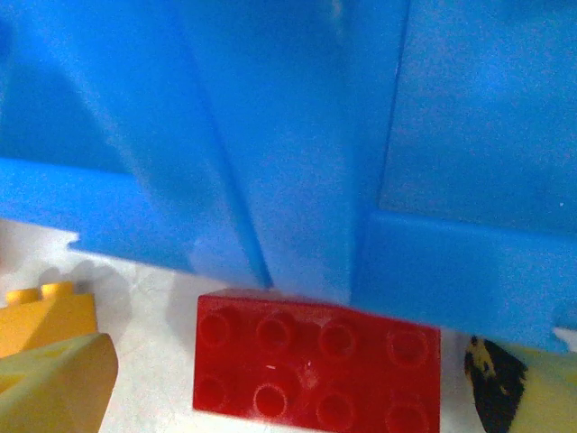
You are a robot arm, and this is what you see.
Range to the red brick at (315,362)?
=> 8.9 centimetres
camera to the spot at pixel (498,124) distance pls
=> 9.7 centimetres
Which object, the spot at pixel (524,169) or the spot at pixel (27,400), has more distance to the camera?
=> the spot at pixel (524,169)
